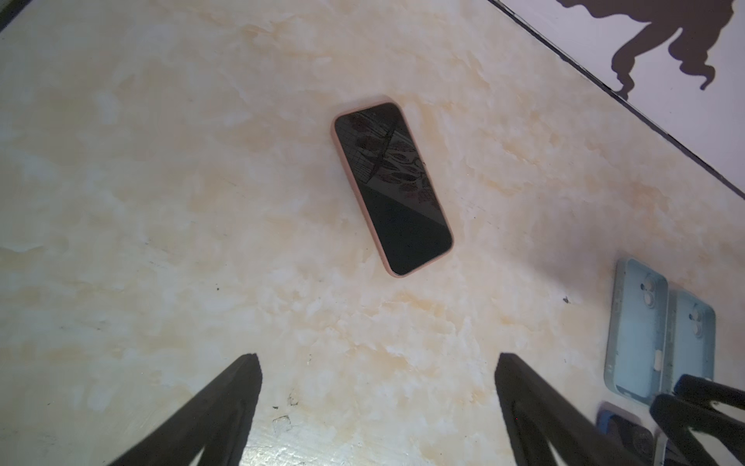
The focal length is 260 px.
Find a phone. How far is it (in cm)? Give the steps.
Location: (393, 190)
Opposite edges: (360, 108), (424, 265)
Size in pixels = sqrt((424 - 360)**2 + (265 - 108)**2) = 170 px
True size ~ 14.9 cm
Distance from the camera = focal length * true size / size in pixels = 260 * 14.9 / 170 = 22.8 cm
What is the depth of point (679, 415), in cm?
15.0
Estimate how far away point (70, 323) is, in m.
0.172
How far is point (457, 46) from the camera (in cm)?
30.4
